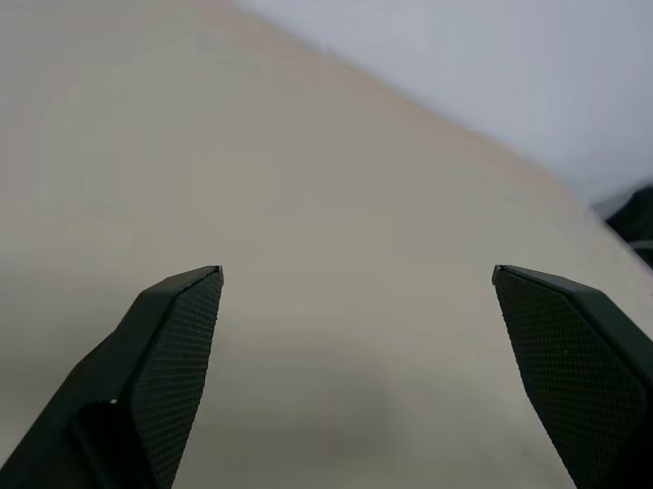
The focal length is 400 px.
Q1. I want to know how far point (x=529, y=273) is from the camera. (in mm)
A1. approximately 90 millimetres

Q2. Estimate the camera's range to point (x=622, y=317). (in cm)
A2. approximately 6.9 centimetres

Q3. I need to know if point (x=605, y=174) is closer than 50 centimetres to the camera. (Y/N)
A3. N

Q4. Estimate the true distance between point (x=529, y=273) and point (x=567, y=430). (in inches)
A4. approximately 1.3 inches

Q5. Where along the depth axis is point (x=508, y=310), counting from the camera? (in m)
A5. approximately 0.095 metres

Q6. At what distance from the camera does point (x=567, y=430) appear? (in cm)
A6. approximately 7.2 centimetres

